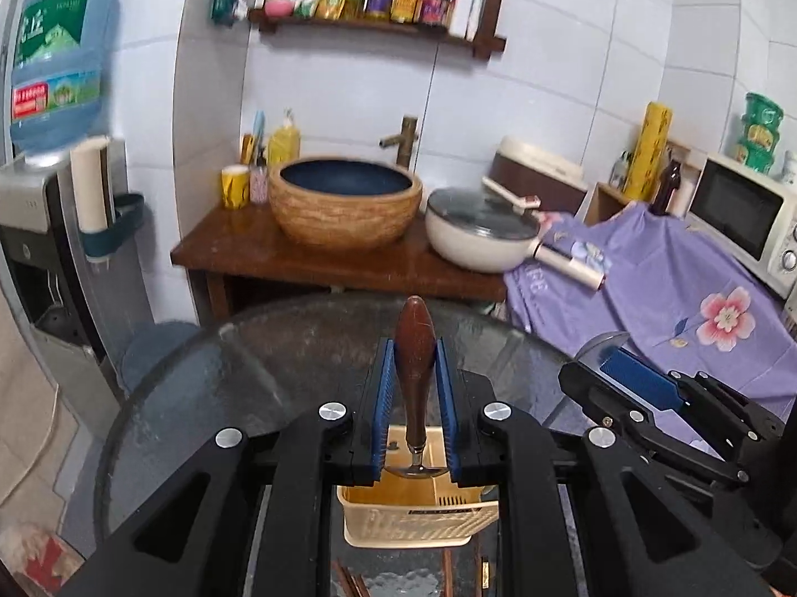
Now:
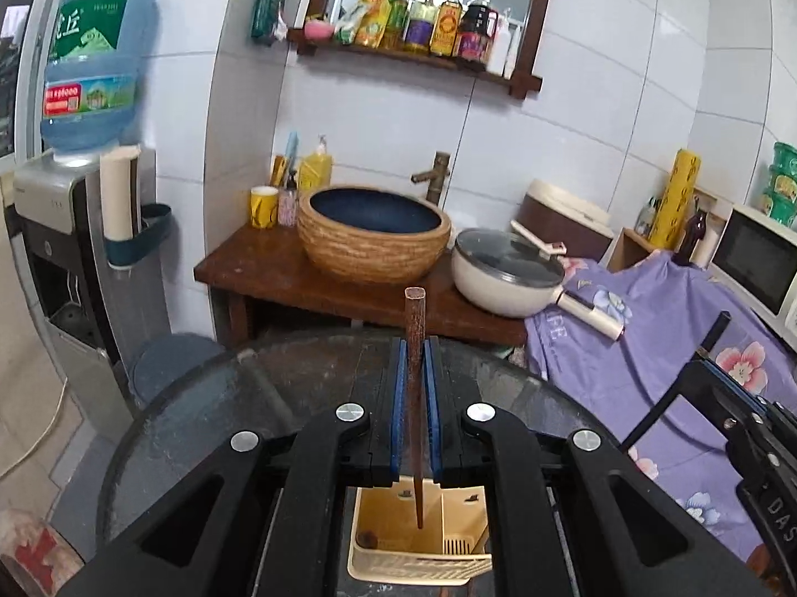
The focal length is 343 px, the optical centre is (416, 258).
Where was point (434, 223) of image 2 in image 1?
[405, 185]
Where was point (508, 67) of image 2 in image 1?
[471, 29]
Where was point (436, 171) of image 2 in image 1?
[404, 135]
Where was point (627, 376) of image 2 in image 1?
[611, 326]
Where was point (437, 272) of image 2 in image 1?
[412, 233]
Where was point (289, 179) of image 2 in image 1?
[258, 156]
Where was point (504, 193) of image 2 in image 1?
[474, 153]
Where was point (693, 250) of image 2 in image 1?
[669, 200]
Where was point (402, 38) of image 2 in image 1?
[363, 7]
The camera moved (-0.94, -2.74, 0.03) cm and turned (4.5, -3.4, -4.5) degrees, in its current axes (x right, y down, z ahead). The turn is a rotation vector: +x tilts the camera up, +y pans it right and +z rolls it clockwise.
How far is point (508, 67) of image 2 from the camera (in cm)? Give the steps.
In image 1: (471, 29)
Lens distortion: too large to triangulate
Estimated depth ≈ 85.2 cm
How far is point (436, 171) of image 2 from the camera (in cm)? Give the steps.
In image 1: (404, 135)
Lens distortion: small
With the camera's turn undone = (404, 135) rotated by (-4.5, 3.4, 4.5) degrees = (433, 165)
Disparity in y = 165 − 171 = -6 px, too small to triangulate
Estimated depth ≈ 95.5 cm
